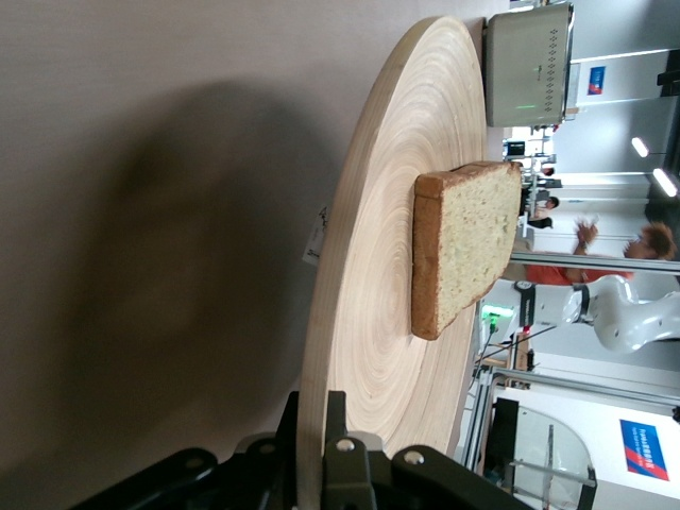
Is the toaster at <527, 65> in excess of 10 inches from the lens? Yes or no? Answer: yes
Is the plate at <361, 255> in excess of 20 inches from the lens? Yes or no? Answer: no
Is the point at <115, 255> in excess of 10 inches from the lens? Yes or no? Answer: no
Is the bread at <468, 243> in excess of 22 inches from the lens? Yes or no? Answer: no
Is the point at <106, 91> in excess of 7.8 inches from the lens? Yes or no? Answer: no
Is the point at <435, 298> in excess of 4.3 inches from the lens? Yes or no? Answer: yes
